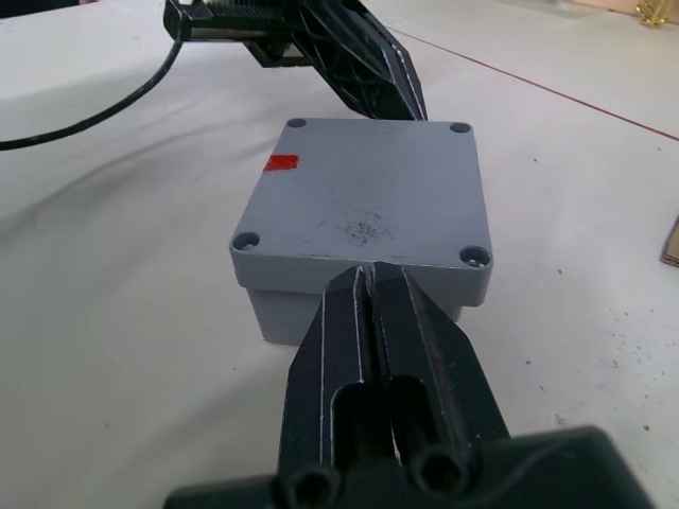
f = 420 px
Identify the one closer to the camera: pixel (442, 320) or pixel (474, 185).
=> pixel (442, 320)
Identify the one closer to the camera: pixel (198, 332) or pixel (524, 17).
=> pixel (198, 332)
Identify the one closer to the camera: pixel (366, 122) or pixel (519, 210).
=> pixel (366, 122)
how far away is pixel (484, 247) from the camera in this shot
=> 4.1 in
